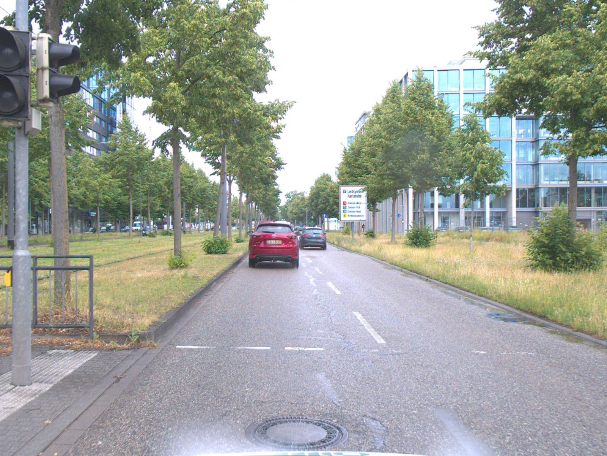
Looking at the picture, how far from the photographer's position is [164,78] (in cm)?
1606

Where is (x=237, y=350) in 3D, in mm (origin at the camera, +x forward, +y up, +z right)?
(7478, -1422, -804)

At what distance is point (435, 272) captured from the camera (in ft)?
61.2

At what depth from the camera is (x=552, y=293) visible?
1212 centimetres

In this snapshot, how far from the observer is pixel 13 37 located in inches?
201

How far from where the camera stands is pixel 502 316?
35.8 ft

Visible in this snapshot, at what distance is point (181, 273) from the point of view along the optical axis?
16.1 meters

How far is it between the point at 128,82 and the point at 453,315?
9822 millimetres

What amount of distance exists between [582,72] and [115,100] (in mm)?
12603

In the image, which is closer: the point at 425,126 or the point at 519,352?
the point at 519,352

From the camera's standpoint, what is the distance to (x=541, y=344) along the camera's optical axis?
8314 mm

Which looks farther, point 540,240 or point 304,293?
point 540,240

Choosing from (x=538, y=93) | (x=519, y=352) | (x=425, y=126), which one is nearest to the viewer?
(x=519, y=352)

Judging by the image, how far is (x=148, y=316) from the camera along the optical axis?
8.72 metres

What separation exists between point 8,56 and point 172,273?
11326 millimetres

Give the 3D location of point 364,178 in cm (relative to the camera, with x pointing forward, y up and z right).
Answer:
(5574, 430, 550)

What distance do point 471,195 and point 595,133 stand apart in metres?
12.7

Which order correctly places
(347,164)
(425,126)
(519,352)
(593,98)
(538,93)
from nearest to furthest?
(519,352), (593,98), (538,93), (425,126), (347,164)

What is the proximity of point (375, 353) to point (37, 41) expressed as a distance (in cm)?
493

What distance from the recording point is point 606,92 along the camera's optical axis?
1564cm

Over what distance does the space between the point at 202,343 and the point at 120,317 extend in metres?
1.22

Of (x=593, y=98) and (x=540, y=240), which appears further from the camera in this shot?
(x=540, y=240)

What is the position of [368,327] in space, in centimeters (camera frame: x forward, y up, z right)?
(948, -146, 101)
